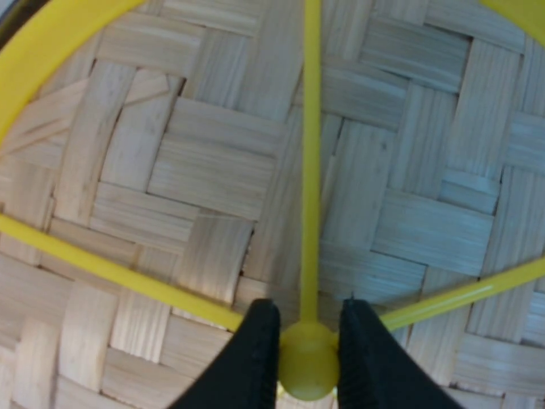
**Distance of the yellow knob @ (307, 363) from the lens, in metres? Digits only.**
0.111

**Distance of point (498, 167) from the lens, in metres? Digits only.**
0.131

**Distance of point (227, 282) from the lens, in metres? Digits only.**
0.128

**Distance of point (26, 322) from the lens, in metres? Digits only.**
0.134

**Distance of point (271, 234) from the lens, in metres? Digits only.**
0.128

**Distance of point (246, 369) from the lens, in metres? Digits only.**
0.084

